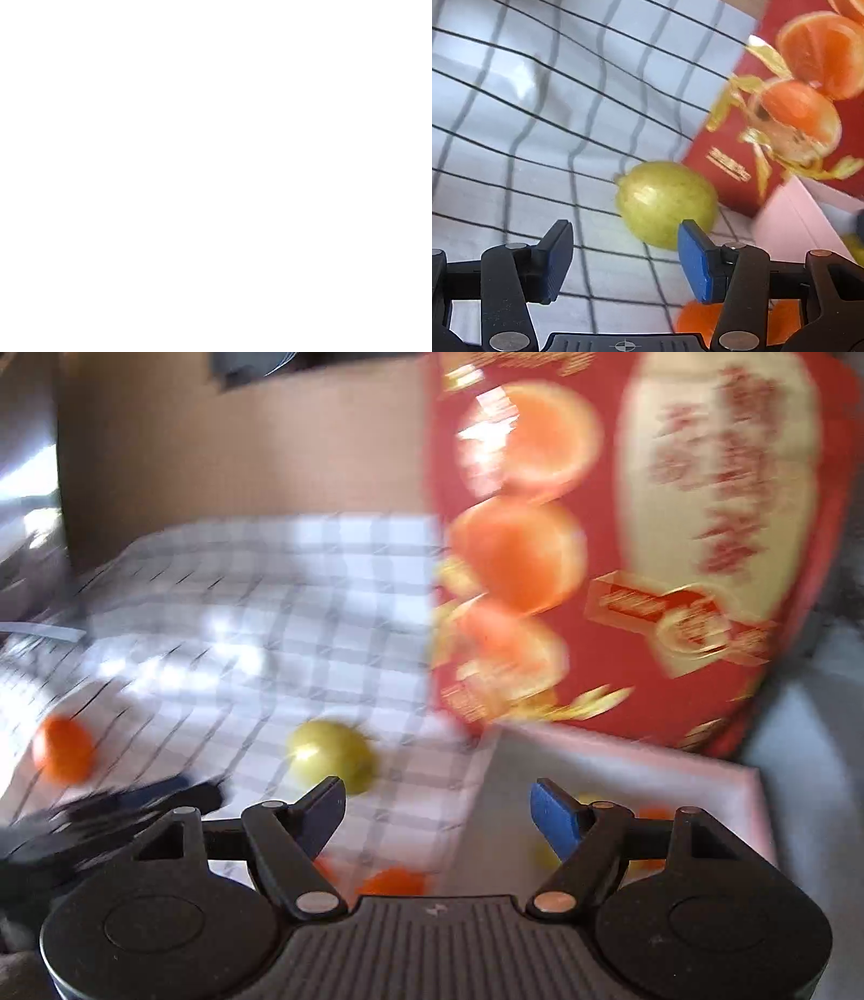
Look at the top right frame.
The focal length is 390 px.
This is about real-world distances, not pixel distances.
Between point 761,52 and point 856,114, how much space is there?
103mm

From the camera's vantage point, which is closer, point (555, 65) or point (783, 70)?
point (555, 65)

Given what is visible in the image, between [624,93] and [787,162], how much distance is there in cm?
15.5

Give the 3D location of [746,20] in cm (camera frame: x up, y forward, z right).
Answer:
(14.9, 35.1, 9.8)

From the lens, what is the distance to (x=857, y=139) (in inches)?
12.61

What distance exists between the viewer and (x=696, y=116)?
1.263 ft

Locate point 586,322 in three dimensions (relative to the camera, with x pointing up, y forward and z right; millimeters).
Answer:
(-76, 188, -30)

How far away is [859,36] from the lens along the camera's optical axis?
281mm

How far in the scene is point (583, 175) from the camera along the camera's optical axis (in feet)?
0.97

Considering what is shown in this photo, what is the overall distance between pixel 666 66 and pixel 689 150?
0.08m

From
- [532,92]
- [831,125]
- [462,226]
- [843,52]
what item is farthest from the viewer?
[831,125]

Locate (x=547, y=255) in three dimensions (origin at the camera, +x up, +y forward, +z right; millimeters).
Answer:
(-22, 103, -27)

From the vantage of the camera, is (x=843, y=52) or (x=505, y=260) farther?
(x=843, y=52)

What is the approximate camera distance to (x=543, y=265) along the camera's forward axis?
0.327 feet

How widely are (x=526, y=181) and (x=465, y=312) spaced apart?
0.394ft

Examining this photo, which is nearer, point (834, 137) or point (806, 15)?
point (806, 15)

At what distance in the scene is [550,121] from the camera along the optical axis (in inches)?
10.88

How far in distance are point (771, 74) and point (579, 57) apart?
16.1 cm

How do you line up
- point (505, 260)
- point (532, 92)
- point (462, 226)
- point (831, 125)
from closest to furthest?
point (505, 260)
point (462, 226)
point (532, 92)
point (831, 125)

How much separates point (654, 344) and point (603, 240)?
0.18m

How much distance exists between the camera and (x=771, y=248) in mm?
308

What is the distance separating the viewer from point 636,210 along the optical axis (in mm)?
239

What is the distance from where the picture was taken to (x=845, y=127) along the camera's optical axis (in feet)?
1.03
